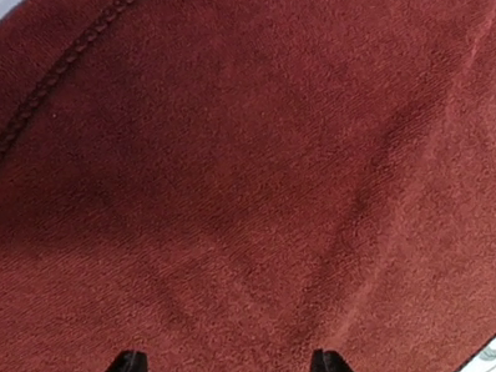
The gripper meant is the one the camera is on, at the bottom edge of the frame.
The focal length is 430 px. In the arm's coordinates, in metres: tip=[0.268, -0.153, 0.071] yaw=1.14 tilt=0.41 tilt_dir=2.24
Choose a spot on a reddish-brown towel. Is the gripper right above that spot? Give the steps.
Reddish-brown towel: pixel (313, 114)
Spot straight below the gripper: (195, 277)
Gap right in the image: about 0.046 m
Gap up in the image: about 0.062 m
Image right, in the arm's axes = (cos(yaw), sin(yaw)) = (cos(1.14), sin(1.14)) = (0.418, 0.909)
Image up, in the arm's axes = (-sin(yaw), cos(yaw)) = (-0.909, 0.418)
Move = gap right * image right + gap up * image up = 0.046 * (0.418, 0.909) + 0.062 * (-0.909, 0.418) = (-0.037, 0.068) m
New position = tip + move = (0.268, -0.153) + (-0.037, 0.068) = (0.231, -0.085) m
Length of the move = sqrt((-0.037)^2 + 0.068^2) = 0.077 m
Lined up (within 0.02 m)? 0.077 >= 0.02, so no
